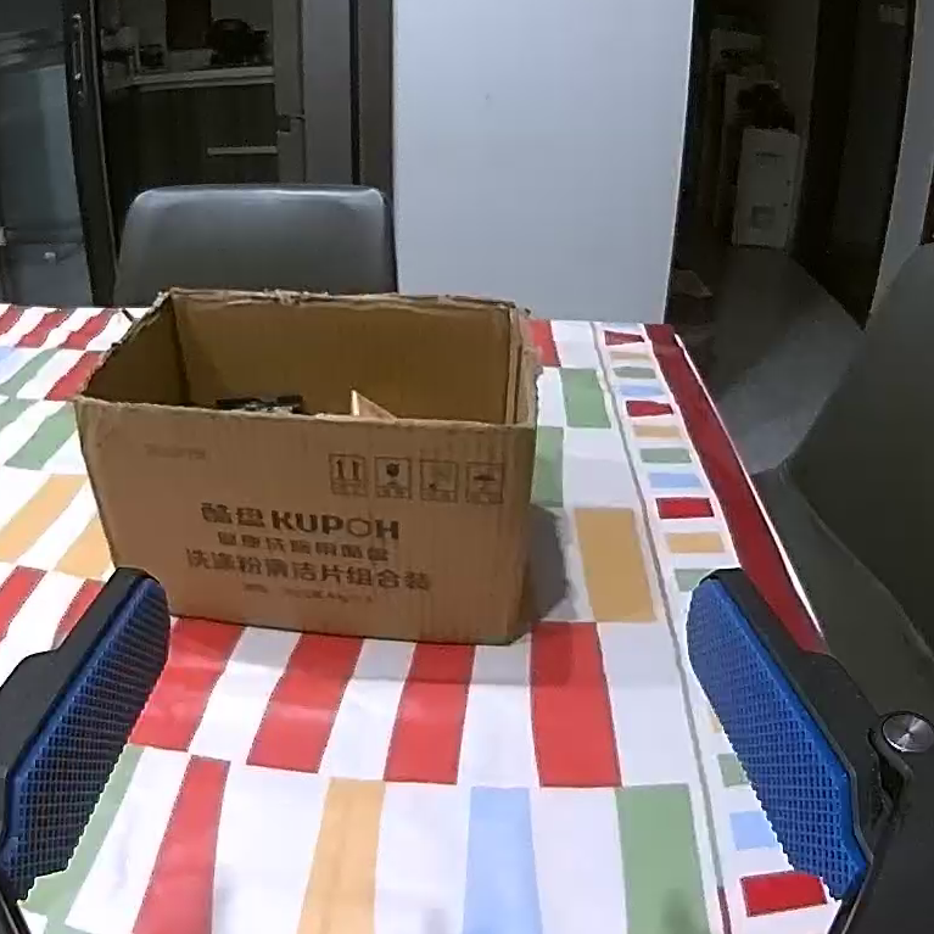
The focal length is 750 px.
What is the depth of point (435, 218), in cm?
156.2
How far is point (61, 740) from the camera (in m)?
0.08
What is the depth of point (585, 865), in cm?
28.0
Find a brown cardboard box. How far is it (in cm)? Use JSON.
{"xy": [340, 523], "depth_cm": 36.7}
